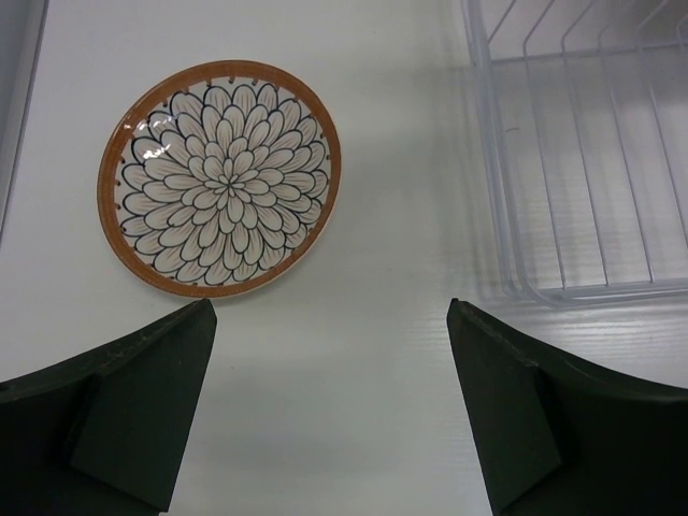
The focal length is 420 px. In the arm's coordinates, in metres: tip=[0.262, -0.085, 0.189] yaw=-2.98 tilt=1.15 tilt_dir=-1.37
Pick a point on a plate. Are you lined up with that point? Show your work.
Plate: pixel (218, 180)
Spot straight below the gripper: (357, 347)
Error right in the picture ≈ -0.118 m
Error up in the picture ≈ 0.143 m
Picture right, in the arm's axes = (cos(yaw), sin(yaw)) = (cos(-2.98), sin(-2.98)) = (-0.987, -0.161)
Picture up, in the arm's axes = (-sin(yaw), cos(yaw)) = (0.161, -0.987)
Move = error right × picture right + error up × picture up = -0.118 × (-0.987, -0.161) + 0.143 × (0.161, -0.987) = (0.139, -0.122) m
Target = tip + move = (0.262, -0.085) + (0.139, -0.122) = (0.401, -0.207) m
Length of the move = √(0.139² + (-0.122)²) = 0.185 m
Lined up (within 0.02 m)? 0.185 ≥ 0.02, so no
